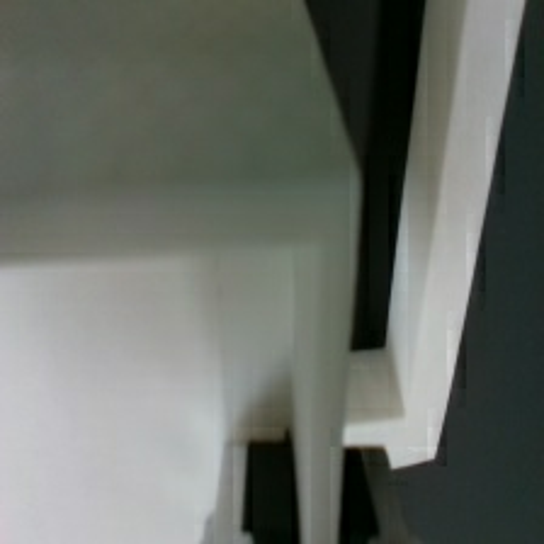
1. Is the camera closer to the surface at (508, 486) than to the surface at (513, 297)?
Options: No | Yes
No
